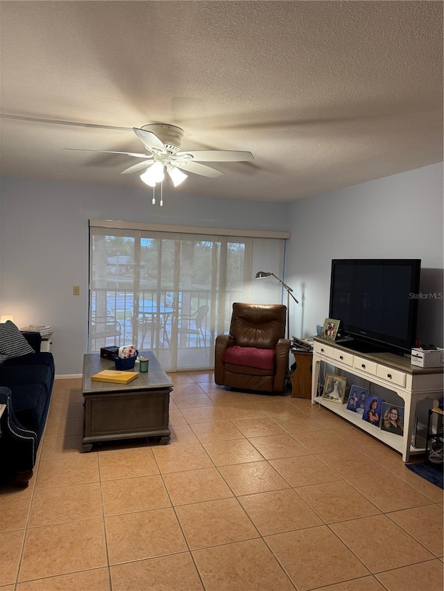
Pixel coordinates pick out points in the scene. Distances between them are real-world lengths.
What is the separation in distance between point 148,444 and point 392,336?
221 cm

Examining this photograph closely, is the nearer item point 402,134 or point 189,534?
point 189,534

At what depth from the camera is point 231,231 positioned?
18.1ft

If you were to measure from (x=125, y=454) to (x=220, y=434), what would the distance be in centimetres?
82

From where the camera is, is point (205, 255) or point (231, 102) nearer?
point (231, 102)

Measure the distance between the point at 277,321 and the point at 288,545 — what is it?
10.2 ft

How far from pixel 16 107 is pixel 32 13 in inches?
41.2

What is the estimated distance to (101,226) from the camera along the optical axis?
4.96 m

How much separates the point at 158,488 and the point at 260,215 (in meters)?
3.98

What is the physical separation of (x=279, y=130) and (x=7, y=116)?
1.69 meters

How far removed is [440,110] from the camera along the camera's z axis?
89.7 inches

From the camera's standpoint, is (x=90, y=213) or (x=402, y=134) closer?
(x=402, y=134)

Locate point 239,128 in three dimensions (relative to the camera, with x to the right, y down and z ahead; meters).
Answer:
(0.12, -1.11, 2.71)

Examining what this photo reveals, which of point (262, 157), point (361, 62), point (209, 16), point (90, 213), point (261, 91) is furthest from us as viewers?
point (90, 213)

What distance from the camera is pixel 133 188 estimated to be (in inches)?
199

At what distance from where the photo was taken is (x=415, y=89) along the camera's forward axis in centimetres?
204

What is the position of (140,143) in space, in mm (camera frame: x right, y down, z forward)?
(-613, -1147, 3084)

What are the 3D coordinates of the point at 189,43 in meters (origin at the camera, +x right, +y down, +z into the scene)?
(-0.13, -1.04, 1.70)

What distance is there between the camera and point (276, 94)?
2166mm

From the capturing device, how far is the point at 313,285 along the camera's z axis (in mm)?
5160

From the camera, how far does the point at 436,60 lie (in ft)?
5.74

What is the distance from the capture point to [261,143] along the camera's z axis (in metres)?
3.02

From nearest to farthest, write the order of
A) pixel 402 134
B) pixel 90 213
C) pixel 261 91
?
pixel 261 91, pixel 402 134, pixel 90 213
